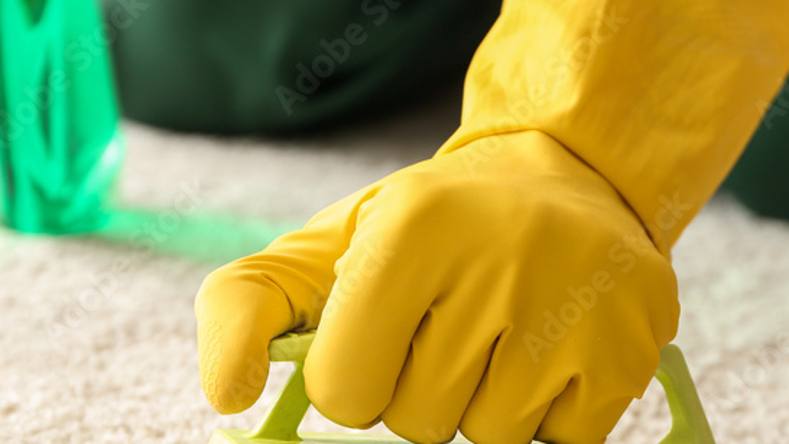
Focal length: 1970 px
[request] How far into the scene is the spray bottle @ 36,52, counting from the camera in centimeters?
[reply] Estimated at 78.4cm.
